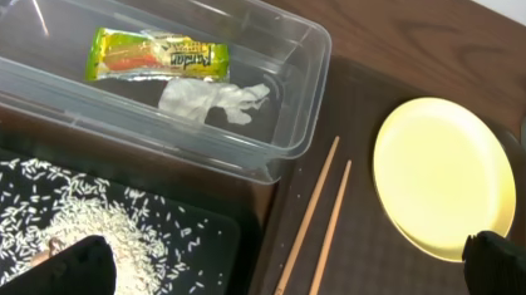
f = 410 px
How far ahead of the fingertips, along the gripper's axis, is the round yellow plate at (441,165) in centimetres? No need to be exact. Spell it out.
thirty-three centimetres
how far left-right is the snack wrapper relative to the hand
(in centimetres) No need to be exact. Spell it out.
fourteen centimetres to the left
Say whether the arm needs to shift left or right to align with the round yellow plate.
right
